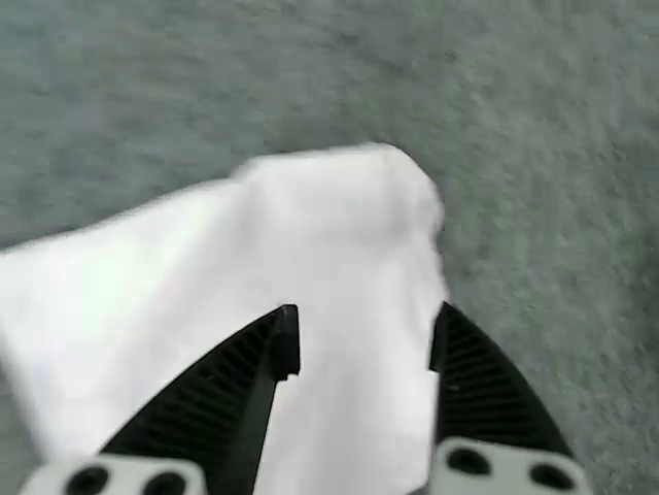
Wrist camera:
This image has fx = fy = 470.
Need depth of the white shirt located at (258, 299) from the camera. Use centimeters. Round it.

about 20 cm

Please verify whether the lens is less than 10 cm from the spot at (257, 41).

no

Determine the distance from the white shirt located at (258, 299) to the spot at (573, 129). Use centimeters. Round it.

about 19 cm

